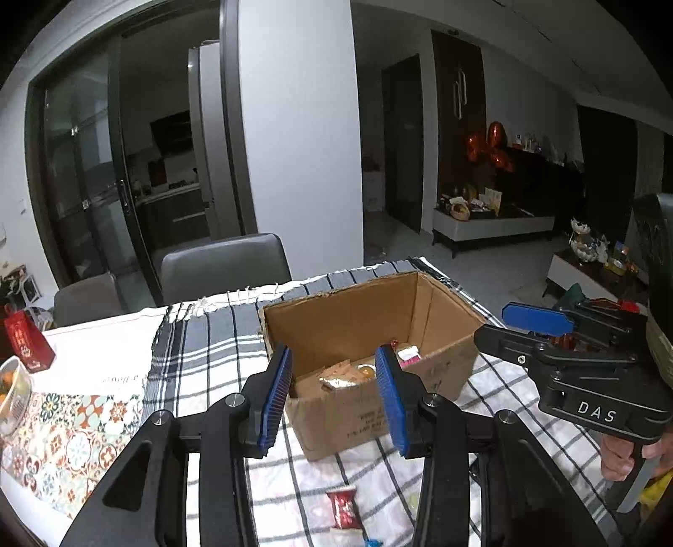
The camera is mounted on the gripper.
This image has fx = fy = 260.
- Please report the distance between the lens and the cardboard box located at (x=442, y=336).
- Approximately 13.8 inches.
- For the checked cloth located at (x=202, y=349) and pixel (x=531, y=314), how much farther from the camera is the first?
- Approximately 12.4 inches.
- If I'm looking through this camera, how far away is the small red-wrapped sweet located at (x=345, y=508)?
- Approximately 8.1 inches.
- Of pixel (x=524, y=258) and pixel (x=298, y=236), which is a longer way from the camera?
- Pixel (x=524, y=258).
- So how far away from us is pixel (x=193, y=168) in this picture?
- Approximately 114.1 inches.
- Find the real distance, not the image one, between pixel (x=524, y=258) and the cardboard box located at (x=442, y=336).
- Approximately 108.0 inches.
- what is distance of pixel (x=327, y=337) to the camera
- Approximately 14.5 inches.
